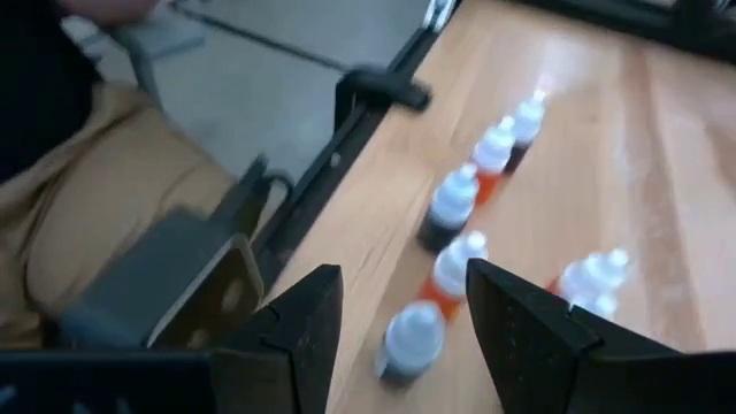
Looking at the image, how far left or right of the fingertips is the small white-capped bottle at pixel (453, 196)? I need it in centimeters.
Right by 2.3 centimeters
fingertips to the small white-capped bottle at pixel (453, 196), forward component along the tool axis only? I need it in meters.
0.049 meters
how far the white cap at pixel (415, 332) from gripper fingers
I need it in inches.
0.8 inches
